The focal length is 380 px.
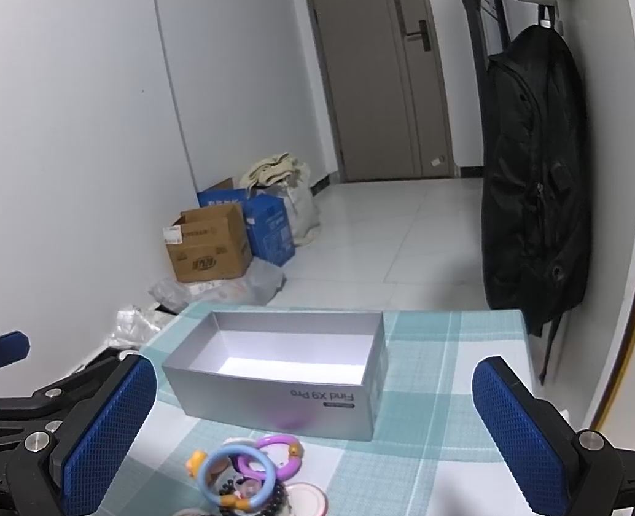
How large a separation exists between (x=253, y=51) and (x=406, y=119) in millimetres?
1117

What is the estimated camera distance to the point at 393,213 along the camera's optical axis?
198.8 centimetres

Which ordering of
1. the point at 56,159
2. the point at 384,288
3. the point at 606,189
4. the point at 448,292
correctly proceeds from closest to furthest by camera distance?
the point at 606,189, the point at 56,159, the point at 448,292, the point at 384,288

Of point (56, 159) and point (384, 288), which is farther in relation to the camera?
point (384, 288)

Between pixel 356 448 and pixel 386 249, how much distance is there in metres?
1.382

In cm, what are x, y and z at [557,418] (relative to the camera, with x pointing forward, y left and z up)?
(7.1, -5.7, -3.8)

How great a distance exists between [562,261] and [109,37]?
4.661ft

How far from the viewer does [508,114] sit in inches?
16.41

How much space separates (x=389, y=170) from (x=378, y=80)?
0.638m

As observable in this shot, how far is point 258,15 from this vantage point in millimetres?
1831

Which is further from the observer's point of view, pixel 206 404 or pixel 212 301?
pixel 212 301

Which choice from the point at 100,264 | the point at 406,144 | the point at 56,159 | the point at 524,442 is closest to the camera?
the point at 524,442

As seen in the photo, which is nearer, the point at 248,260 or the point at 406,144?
the point at 248,260

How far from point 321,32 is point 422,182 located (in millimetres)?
1272

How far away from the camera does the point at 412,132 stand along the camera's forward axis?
2.411 meters

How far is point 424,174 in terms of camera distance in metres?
2.505

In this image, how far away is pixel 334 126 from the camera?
8.532 ft

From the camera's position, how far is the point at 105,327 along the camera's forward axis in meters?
1.098

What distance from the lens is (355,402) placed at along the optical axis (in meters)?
0.255

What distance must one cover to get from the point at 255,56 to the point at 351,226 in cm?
107.2

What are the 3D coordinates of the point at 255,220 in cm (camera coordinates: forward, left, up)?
(143.6, 23.6, 14.2)

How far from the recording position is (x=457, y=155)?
2.357m

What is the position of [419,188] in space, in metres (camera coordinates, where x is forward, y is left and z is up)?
(2.314, -0.644, 0.435)
